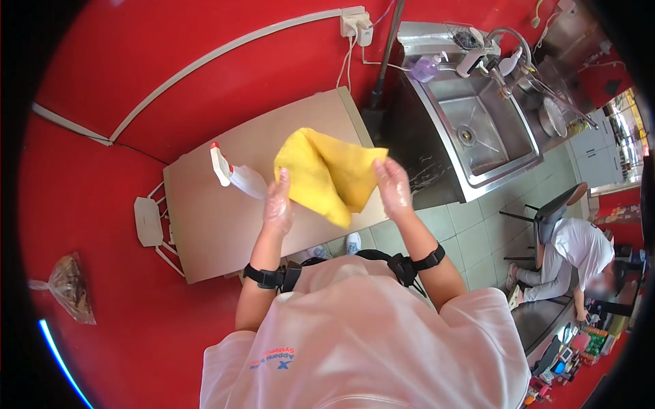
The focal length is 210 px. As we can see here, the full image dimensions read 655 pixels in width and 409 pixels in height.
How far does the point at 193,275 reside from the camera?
58.6cm

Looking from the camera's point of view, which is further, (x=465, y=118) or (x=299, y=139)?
(x=465, y=118)

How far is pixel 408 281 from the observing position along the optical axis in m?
0.376

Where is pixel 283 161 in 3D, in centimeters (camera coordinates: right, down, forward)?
(-9.5, -7.2, 35.6)

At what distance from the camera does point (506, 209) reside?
1.349m

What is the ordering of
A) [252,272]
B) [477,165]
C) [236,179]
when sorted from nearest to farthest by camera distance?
[252,272], [236,179], [477,165]

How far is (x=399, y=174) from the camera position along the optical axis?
350 millimetres

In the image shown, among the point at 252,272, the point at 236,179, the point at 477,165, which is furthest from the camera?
the point at 477,165

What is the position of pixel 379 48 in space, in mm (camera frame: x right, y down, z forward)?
(156, -569, 609)

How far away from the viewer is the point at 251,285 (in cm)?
32.9

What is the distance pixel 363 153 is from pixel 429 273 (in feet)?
0.837

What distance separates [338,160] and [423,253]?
9.21 inches

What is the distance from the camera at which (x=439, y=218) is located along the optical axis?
134.7cm

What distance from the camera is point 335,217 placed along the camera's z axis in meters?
0.415

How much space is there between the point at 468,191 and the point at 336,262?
48.8 cm

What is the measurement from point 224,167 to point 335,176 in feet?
0.780

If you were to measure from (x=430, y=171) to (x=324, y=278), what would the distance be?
0.625 metres

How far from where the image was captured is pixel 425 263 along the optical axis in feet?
1.134

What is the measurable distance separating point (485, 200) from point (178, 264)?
1922 millimetres

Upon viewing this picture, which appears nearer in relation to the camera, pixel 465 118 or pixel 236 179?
pixel 236 179

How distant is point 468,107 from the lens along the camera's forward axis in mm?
836

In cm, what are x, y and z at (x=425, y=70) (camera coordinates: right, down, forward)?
(31.4, -46.9, 59.0)

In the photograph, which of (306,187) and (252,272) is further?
(306,187)
